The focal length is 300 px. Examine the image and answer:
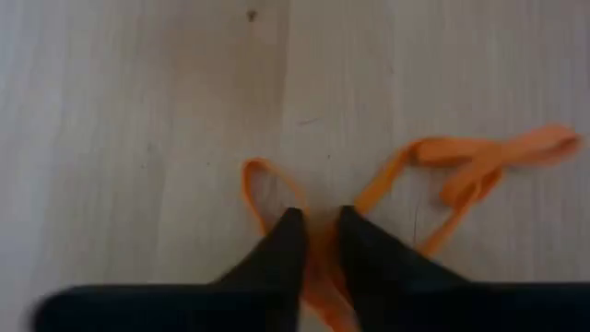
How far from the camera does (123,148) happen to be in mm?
105

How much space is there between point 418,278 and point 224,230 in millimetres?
63

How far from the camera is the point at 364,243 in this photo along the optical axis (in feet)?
0.25

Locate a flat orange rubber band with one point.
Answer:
[322, 276]

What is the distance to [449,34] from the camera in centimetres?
10.7

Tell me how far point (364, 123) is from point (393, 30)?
0.04m

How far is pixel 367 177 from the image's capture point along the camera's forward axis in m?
0.10

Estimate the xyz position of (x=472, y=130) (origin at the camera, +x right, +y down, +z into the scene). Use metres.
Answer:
(0.060, -0.013, 0.102)

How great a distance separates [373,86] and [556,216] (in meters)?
0.07

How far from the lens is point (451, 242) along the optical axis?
9.7 centimetres

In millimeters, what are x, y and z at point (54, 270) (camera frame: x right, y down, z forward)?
(-82, 34, 99)

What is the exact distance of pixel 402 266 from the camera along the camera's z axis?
65mm

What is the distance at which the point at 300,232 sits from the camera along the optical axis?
8.4cm

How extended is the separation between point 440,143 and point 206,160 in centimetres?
8.0

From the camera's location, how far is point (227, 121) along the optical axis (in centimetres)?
10.5
